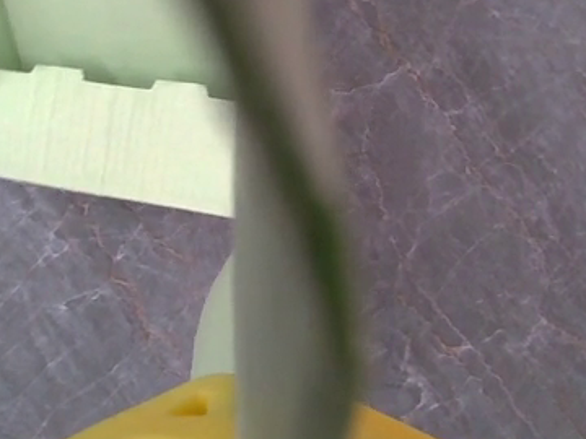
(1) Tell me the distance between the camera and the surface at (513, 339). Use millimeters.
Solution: The surface at (513, 339) is at a depth of 328 millimetres.
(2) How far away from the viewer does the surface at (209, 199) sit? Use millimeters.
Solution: The surface at (209, 199) lies at roughly 215 millimetres from the camera.
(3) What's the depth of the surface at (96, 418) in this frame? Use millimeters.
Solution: Seen from the camera, the surface at (96, 418) lies at a depth of 270 millimetres.
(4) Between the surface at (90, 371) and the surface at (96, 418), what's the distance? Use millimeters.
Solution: The Euclidean distance from the surface at (90, 371) to the surface at (96, 418) measures 20 millimetres.
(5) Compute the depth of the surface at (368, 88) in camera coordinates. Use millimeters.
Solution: From the look of it, the surface at (368, 88) is 310 millimetres from the camera.
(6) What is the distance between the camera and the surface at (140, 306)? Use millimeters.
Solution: The distance from the camera to the surface at (140, 306) is 277 millimetres.
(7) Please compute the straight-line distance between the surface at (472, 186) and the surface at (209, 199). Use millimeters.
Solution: A straight line from the surface at (472, 186) to the surface at (209, 199) would be 161 millimetres long.
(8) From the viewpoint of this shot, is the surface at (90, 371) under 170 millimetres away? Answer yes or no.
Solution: no
